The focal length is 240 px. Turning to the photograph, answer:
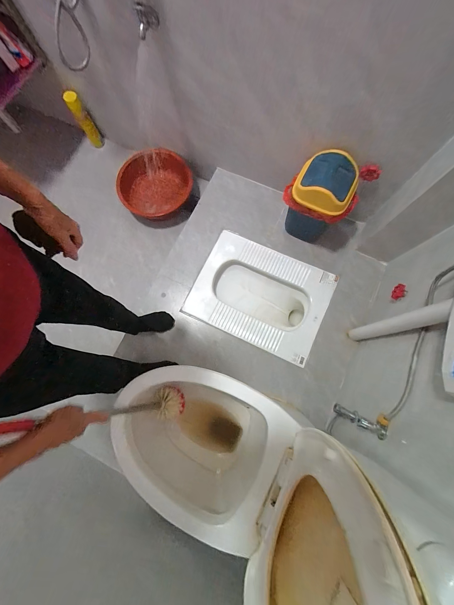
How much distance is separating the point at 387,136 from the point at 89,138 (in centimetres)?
145.1

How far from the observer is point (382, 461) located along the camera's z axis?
59.4 cm

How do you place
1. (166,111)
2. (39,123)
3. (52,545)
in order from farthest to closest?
1. (39,123)
2. (166,111)
3. (52,545)

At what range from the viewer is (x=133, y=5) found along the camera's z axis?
0.702 m

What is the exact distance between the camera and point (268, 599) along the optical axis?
1.379 ft

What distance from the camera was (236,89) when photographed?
88.5cm

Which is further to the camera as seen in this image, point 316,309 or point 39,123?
point 39,123

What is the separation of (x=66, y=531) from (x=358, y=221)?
154.5 centimetres

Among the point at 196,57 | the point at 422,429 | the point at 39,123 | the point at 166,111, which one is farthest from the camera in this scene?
the point at 39,123

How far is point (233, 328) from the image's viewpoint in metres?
1.064

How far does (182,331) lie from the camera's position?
1066mm

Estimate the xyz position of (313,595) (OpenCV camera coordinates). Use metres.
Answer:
(0.140, 0.475, 0.397)

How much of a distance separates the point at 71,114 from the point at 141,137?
0.376 metres

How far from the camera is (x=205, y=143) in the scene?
115.9cm

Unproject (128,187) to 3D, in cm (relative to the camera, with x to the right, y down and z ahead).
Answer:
(-47.2, -54.9, 116.8)

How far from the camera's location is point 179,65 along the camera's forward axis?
2.762 feet

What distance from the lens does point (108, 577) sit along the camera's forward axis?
60.6cm

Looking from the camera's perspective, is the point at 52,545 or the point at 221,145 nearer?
the point at 52,545

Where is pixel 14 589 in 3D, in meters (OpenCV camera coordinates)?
(-0.451, 0.611, 0.520)

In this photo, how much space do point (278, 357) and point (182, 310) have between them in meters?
0.465

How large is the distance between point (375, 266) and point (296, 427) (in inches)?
33.53

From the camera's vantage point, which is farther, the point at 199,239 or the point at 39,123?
the point at 39,123

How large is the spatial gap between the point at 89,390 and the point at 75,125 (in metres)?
1.441
